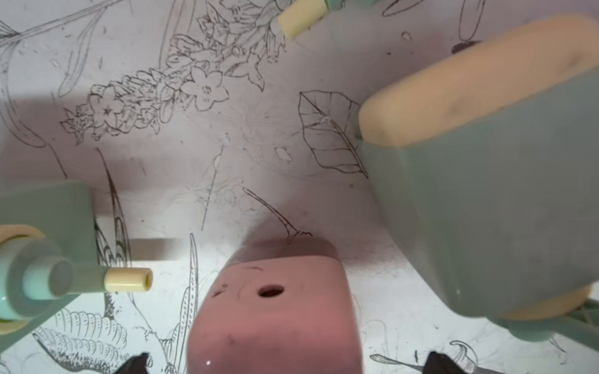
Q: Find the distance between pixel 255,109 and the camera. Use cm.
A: The depth is 15.6 centimeters.
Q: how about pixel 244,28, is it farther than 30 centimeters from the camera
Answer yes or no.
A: no
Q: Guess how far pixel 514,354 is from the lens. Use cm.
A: I'd estimate 17.1 centimeters.
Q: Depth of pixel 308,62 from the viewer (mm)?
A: Its depth is about 153 millimeters.
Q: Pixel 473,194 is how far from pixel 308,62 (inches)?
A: Approximately 3.9 inches.
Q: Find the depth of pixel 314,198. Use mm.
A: 162 millimeters or so.
